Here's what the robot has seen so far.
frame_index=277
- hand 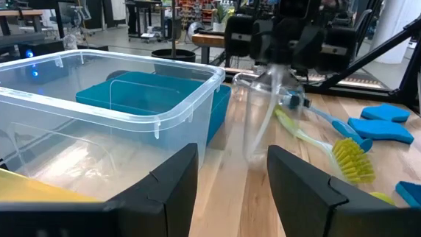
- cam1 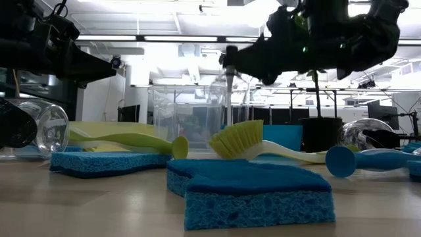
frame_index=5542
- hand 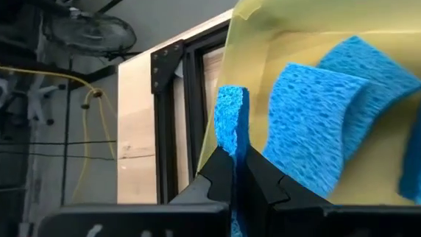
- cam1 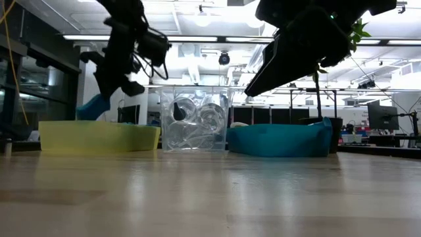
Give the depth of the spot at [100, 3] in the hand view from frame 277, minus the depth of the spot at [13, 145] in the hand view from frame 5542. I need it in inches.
38.6 in

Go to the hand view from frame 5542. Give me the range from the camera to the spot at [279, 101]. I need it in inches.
approx. 8.0 in

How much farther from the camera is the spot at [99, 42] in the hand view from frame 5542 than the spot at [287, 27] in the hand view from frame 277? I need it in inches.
49.0 in

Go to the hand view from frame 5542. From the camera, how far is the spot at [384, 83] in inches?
approx. 6.8 in

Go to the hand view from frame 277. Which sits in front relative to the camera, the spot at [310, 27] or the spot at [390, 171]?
the spot at [310, 27]

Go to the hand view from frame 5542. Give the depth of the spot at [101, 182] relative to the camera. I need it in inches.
approx. 70.9 in

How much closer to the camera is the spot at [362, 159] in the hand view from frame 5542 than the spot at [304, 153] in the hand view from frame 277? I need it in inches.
8.3 in

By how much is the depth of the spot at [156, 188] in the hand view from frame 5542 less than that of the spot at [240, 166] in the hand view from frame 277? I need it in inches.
2.1 in

